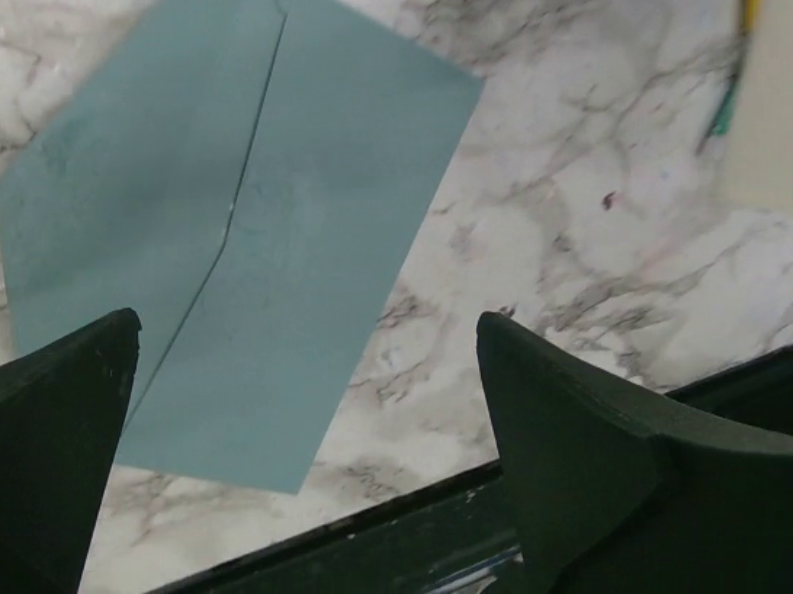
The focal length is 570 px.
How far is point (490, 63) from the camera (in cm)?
25.4
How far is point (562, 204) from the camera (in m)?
0.291
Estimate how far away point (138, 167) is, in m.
0.221
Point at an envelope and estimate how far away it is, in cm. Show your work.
Position in the image: (233, 186)
Endpoints: (36, 136), (385, 298)
Span in the image = sqrt((385 - 36)**2 + (298 - 136)**2) = 385 px
True span ~ 16.2 cm
Distance from the camera = focal length * true span / span in the image = 570 * 16.2 / 385 = 24.0 cm
